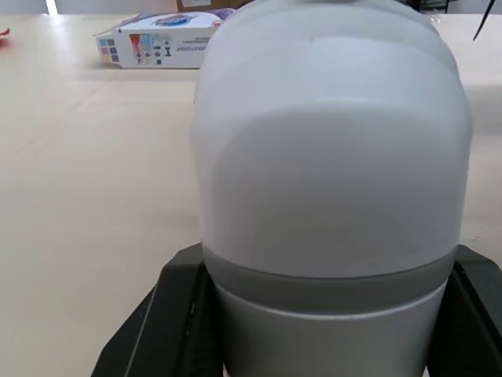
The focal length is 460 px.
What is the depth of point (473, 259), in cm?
7.7
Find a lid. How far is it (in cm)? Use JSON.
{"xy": [330, 121], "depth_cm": 5.9}
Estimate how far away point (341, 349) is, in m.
0.069
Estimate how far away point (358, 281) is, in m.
0.064
